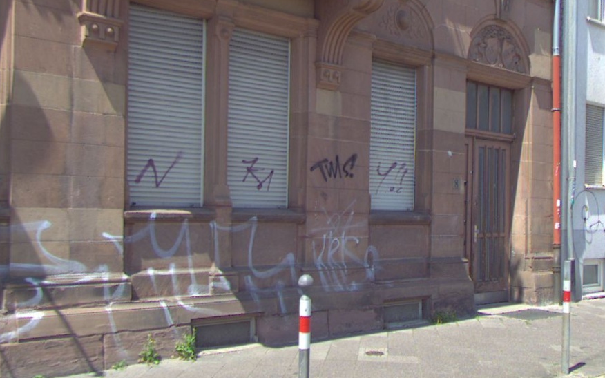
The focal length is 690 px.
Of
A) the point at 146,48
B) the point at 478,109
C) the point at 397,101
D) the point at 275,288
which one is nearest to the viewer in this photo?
the point at 146,48

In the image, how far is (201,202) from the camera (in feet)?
23.8

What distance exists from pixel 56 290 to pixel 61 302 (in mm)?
105

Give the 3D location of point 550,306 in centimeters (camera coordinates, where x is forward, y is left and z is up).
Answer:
(1026, -378, -172)

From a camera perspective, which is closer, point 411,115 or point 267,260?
point 267,260

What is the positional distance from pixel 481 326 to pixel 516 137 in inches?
140

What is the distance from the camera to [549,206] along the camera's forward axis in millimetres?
10899

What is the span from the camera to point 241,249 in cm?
730

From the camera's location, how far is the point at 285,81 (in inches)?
313

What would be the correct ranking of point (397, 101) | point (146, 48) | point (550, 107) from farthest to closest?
point (550, 107) → point (397, 101) → point (146, 48)

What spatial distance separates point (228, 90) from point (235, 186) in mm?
1013

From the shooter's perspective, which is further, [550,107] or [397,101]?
[550,107]

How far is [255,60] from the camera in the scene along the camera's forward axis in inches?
304

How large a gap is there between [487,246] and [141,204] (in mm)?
5829

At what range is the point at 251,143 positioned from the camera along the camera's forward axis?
764 cm

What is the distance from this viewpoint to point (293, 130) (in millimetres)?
7906

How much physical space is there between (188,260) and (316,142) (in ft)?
6.68

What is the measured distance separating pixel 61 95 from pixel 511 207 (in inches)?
285

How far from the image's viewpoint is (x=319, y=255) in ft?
25.8

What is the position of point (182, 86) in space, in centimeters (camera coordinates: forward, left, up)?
(715, 123, 102)

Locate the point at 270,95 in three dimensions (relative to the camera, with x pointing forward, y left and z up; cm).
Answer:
(783, 36, 102)

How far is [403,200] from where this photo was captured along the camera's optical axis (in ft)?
30.1

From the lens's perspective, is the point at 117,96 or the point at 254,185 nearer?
the point at 117,96
